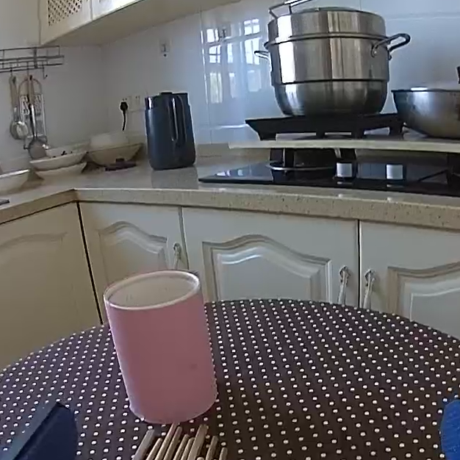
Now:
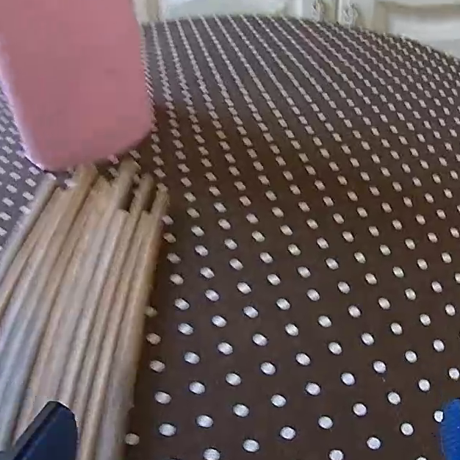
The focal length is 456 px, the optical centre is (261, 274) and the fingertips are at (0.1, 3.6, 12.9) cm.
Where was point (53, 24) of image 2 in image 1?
[158, 337]
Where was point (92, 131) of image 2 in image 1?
[180, 404]
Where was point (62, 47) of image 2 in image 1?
[164, 351]
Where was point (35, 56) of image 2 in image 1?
[146, 354]
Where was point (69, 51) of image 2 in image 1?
[168, 354]
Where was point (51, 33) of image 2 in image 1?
[157, 342]
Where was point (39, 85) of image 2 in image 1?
[146, 371]
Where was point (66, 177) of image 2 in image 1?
[162, 430]
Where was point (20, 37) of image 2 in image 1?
[136, 339]
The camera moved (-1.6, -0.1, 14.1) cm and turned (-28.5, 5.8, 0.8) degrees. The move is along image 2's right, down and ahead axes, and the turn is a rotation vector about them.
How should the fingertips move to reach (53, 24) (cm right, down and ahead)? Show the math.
In image 1: (158, 337)
Lens distortion: too large to triangulate
Depth by eye ≈ 16.8 cm
Right of the camera ≈ -9.4 cm
Down from the camera ≈ -11.3 cm
Offset = (right, down, depth) − fingertips = (-9.4, -11.3, 16.8) − (0.1, 3.6, 12.9) = (-9.5, -14.9, 3.9) cm
Would the fingertips close on that exact spot? no
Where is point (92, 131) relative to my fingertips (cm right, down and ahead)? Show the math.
In image 1: (180, 404)
Lens distortion: too large to triangulate
Depth by eye ≈ 21.9 cm
Right of the camera ≈ -8.8 cm
Down from the camera ≈ -7.5 cm
Offset = (right, down, depth) − fingertips = (-8.8, -7.5, 21.9) − (0.1, 3.6, 12.9) = (-8.9, -11.1, 9.0) cm
Would the fingertips close on that exact spot? no
